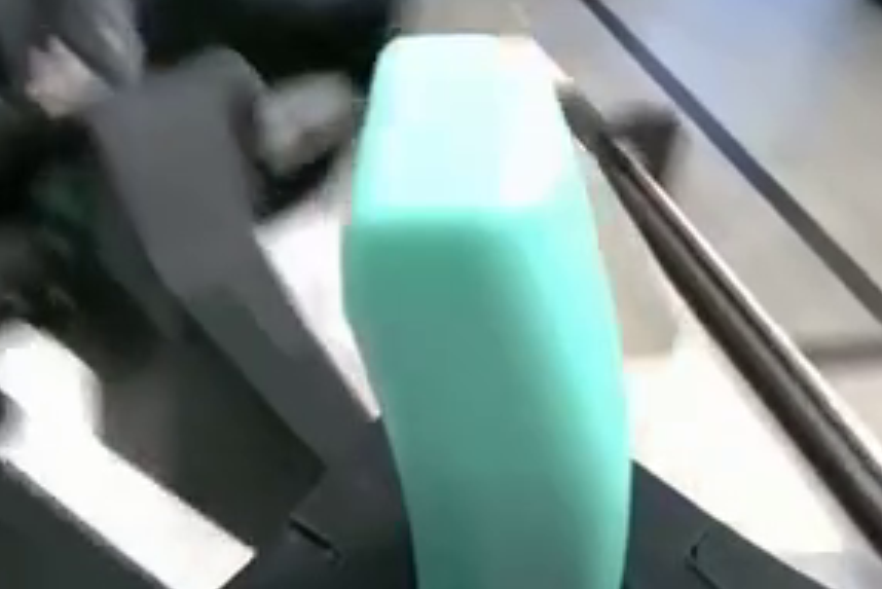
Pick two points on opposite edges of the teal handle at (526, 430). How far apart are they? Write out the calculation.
Actual size ≈ 1.5 cm
Edges: (392, 453), (626, 413)
Size in the image = sqrt((626 - 392)^2 + (453 - 413)^2) = 237 px
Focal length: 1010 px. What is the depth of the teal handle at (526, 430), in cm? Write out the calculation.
Distance = focal length * actual size / size in the image = 1010 * 1.5 / 237 = 6.4 cm
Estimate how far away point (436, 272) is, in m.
0.06
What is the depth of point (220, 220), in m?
0.13
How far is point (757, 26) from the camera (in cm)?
310.6
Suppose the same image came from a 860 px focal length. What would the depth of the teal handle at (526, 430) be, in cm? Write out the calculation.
Distance = focal length * actual size / size in the image = 860 * 1.5 / 237 = 5.4 cm
